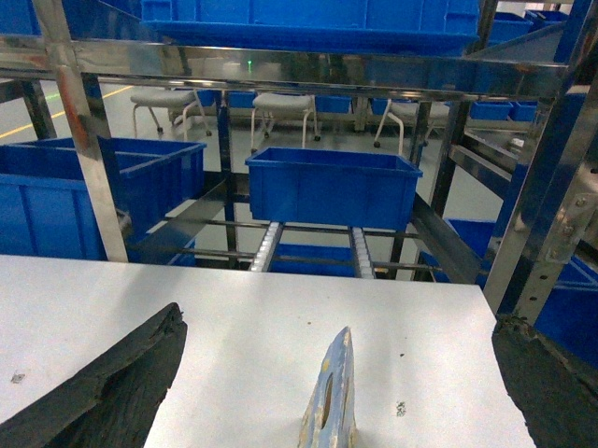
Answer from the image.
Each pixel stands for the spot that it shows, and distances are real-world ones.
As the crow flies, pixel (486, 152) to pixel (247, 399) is 0.88 meters.
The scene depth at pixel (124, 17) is 0.59 meters.
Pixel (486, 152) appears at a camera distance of 0.98 meters.
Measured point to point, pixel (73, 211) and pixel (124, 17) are 0.34 meters apart.
